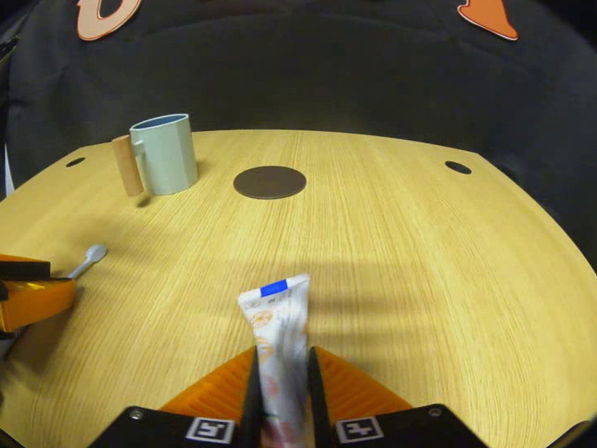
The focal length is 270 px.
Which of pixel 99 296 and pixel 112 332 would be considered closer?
pixel 112 332

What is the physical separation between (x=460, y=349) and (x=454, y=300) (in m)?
0.05

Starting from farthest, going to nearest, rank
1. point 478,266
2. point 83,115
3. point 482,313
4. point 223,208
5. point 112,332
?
point 83,115, point 223,208, point 478,266, point 482,313, point 112,332

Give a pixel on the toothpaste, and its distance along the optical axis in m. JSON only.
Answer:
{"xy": [279, 331], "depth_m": 0.136}

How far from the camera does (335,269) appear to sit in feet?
0.67

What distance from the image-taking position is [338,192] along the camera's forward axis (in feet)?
1.00

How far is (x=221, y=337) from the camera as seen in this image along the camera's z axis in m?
0.15

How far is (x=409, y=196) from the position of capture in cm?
30.4

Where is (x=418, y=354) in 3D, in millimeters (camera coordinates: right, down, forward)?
(81, 95, 140)

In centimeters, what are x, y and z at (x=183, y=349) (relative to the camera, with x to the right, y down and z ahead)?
(-7.4, 9.1, 14.0)

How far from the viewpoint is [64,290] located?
141 millimetres

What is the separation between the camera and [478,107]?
397mm

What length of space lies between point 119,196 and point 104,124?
1.244 ft

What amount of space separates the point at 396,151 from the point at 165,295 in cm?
43.9

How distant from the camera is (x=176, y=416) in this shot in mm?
58

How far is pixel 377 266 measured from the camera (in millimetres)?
208

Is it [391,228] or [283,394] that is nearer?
[283,394]

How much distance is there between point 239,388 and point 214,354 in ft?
0.19
